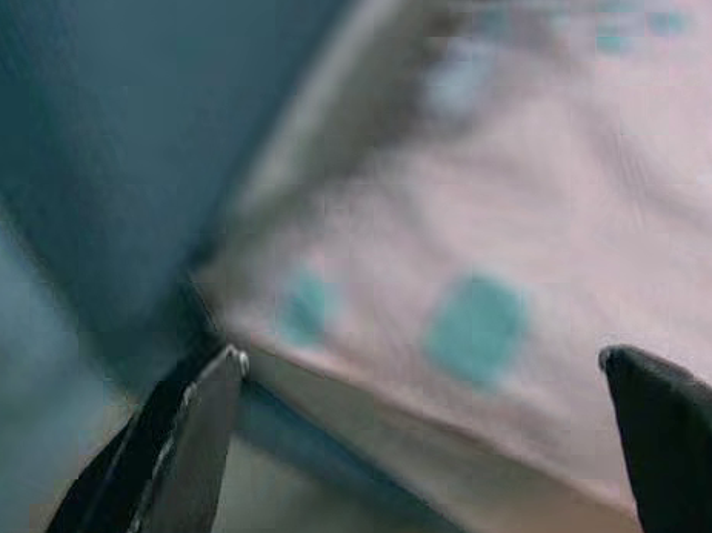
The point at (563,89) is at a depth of 24.6 cm.
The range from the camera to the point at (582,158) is 23.5 cm.
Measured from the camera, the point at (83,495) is 7.3 cm away.
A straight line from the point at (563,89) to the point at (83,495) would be 22.9 cm long.
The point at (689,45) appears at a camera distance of 26.1 cm.
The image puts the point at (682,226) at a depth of 22.9 cm.
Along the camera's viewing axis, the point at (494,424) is 24.8 cm out.
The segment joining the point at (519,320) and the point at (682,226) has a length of 7.1 cm.
